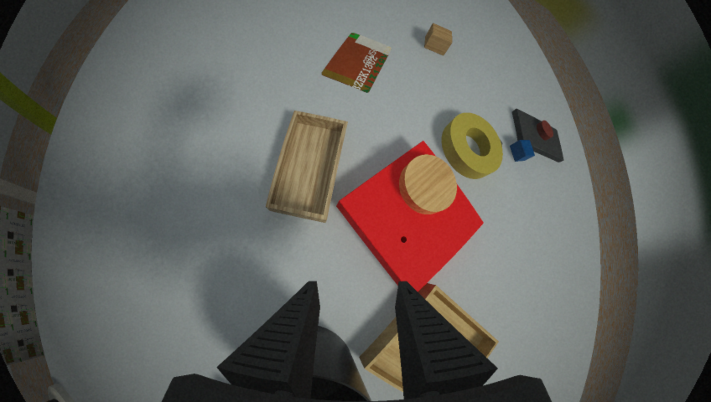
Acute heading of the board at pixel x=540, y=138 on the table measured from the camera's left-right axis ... 6°
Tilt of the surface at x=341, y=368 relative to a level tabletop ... 90°
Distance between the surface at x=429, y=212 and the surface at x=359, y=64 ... 18 cm
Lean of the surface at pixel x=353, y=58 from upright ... 90°
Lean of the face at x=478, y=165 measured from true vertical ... 90°
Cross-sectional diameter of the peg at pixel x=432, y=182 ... 5 cm
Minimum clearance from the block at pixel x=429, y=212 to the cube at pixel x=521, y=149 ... 11 cm
